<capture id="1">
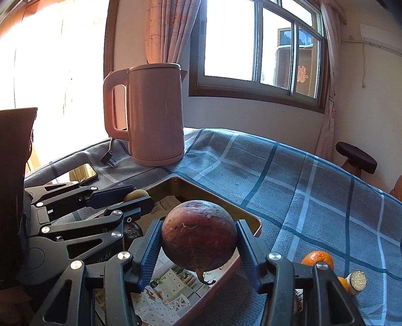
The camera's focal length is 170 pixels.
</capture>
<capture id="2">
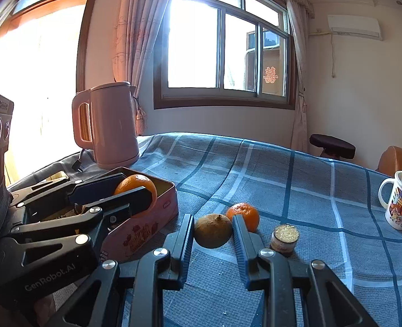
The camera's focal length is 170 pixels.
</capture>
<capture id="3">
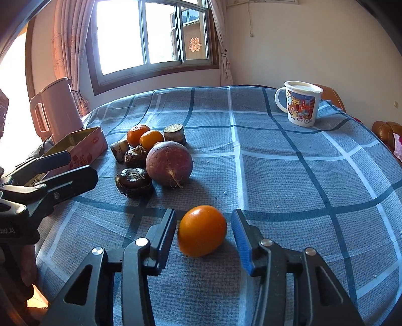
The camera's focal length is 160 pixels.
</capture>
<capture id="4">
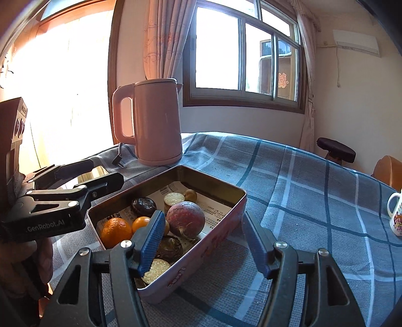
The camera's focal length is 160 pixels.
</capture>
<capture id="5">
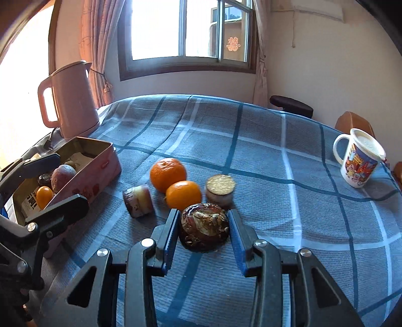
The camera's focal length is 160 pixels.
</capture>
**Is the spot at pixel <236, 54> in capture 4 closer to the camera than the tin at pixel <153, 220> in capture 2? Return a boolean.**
false

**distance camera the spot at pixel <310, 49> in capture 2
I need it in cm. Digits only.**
173.8

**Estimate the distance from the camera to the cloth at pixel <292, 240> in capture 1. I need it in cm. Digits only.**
19.8

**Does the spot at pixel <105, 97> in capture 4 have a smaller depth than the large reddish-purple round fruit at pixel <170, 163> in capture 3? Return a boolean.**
false

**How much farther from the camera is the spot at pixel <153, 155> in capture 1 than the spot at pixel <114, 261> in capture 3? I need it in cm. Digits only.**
30.8

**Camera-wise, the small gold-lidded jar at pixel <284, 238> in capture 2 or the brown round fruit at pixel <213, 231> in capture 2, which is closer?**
brown round fruit

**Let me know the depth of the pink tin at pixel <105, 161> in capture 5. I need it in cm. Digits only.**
19.2

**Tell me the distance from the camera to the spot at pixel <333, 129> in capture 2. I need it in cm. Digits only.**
182.4

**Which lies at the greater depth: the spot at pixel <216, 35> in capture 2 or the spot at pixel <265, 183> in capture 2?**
spot at pixel <216, 35> in capture 2

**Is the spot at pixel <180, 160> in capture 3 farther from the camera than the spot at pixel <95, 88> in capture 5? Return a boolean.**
false

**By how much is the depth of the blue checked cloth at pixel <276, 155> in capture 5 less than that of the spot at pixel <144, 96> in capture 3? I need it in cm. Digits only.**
15.9

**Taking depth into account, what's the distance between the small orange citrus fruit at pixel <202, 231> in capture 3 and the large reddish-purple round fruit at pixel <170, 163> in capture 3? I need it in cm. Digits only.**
7.8

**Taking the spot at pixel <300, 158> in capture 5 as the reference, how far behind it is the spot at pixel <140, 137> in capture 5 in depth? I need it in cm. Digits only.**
4.6

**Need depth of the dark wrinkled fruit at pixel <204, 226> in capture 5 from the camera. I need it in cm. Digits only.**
10.1

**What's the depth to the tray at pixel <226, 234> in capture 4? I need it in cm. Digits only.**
19.9

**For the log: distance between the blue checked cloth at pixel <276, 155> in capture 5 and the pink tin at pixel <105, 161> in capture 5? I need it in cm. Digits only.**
29.5

